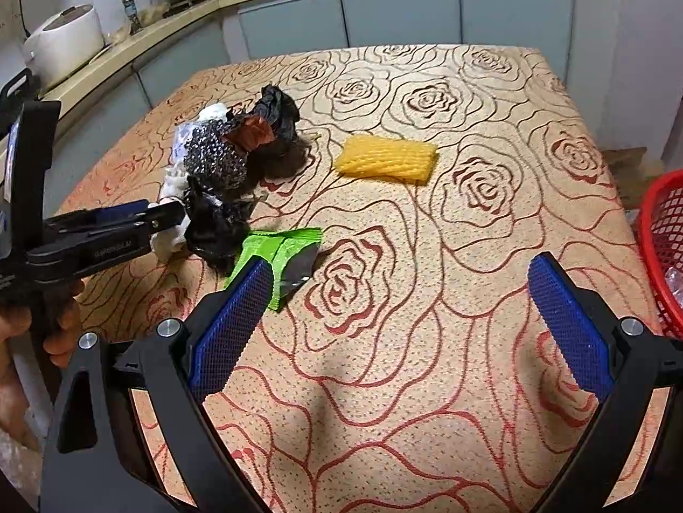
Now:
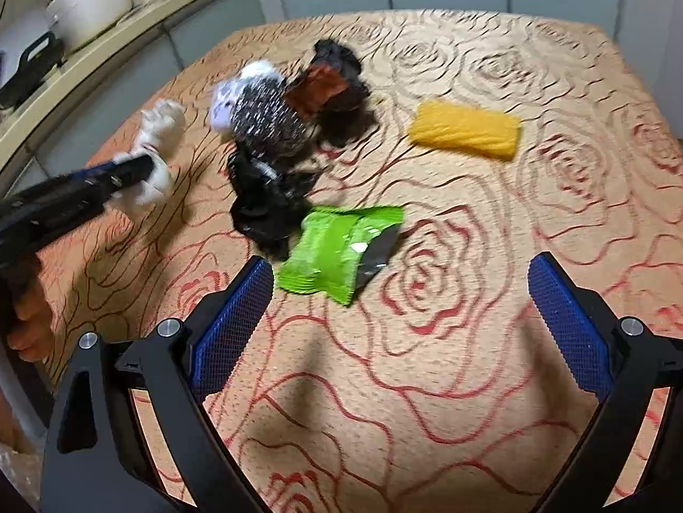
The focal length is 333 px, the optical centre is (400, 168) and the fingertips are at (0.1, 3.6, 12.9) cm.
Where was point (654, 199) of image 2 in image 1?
[566, 209]
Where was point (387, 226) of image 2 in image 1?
[306, 244]
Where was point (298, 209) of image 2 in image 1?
[237, 232]
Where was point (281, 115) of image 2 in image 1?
[221, 154]
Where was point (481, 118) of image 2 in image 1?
[398, 149]
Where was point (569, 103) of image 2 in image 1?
[490, 126]
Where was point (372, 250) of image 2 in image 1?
[293, 265]
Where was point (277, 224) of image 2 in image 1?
[223, 246]
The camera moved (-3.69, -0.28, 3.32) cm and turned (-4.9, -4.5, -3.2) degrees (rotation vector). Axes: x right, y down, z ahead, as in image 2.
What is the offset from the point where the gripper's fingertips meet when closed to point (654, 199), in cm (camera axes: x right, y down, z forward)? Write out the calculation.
Same point in image 1: (566, 209)
Lens distortion: too large to triangulate
Estimated depth ≈ 17.8 cm
Right of the camera ≈ 17.3 cm
Down from the camera ≈ 2.1 cm
Offset = (right, down, depth) - fingertips = (17.3, 2.1, 17.8) - (0.1, 3.6, 12.9) = (17.2, -1.5, 4.9) cm
Between the fingers? no
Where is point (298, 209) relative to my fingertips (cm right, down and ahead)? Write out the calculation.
Same point in image 1: (237, 232)
Lens distortion: too large to triangulate
Estimated depth ≈ 17.8 cm
Right of the camera ≈ -5.7 cm
Down from the camera ≈ 2.2 cm
Offset = (right, down, depth) - fingertips = (-5.7, 2.2, 17.8) - (0.1, 3.6, 12.9) = (-5.8, -1.4, 4.9) cm
Between the fingers? no
